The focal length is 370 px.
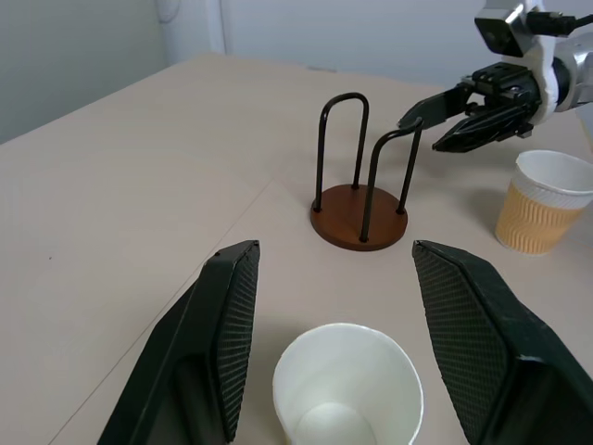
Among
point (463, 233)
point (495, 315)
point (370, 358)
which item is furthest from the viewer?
point (463, 233)

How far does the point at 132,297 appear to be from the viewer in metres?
0.325

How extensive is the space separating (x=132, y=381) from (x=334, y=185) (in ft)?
1.304

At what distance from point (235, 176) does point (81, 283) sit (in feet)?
0.692

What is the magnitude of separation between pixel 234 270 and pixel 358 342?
0.158 metres

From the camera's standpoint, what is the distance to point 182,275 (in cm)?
34.3

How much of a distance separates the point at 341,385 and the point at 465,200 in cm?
27.9

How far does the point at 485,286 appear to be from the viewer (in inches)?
2.74

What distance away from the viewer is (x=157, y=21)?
2.945 feet

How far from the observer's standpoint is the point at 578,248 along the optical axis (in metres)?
0.365

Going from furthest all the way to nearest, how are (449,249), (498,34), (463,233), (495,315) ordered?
(463,233), (498,34), (449,249), (495,315)

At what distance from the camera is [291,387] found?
212mm

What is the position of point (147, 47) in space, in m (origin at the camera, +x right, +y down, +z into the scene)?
(-0.369, -0.438, 0.892)

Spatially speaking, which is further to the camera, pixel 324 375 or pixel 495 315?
pixel 324 375

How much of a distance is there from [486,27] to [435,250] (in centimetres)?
31.2

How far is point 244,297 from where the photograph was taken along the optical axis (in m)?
0.080

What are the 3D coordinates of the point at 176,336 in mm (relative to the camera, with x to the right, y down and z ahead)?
(-21, 19, 63)

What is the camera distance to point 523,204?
0.335m

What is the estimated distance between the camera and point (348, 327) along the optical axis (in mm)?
210

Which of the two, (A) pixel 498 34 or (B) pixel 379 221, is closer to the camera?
(A) pixel 498 34

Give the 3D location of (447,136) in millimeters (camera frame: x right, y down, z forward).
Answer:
(145, -85, 351)

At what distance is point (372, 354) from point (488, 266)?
0.153m

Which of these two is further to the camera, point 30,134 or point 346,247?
point 30,134
